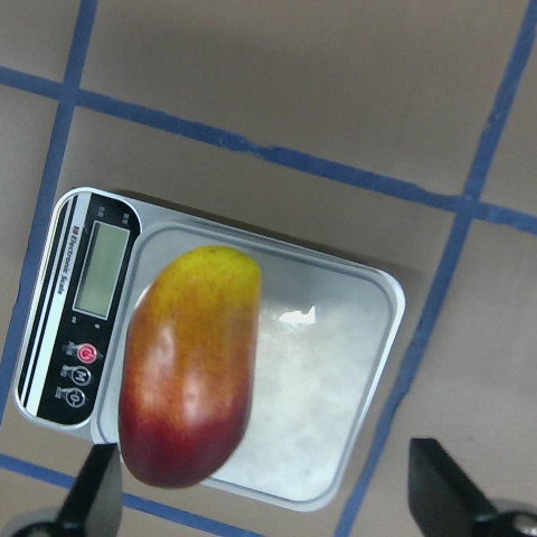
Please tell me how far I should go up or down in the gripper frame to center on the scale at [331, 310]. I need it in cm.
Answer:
Up by 2.3 cm.
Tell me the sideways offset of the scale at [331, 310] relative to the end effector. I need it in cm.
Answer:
Right by 4.5 cm.
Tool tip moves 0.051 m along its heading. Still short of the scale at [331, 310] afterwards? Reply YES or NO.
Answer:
YES.
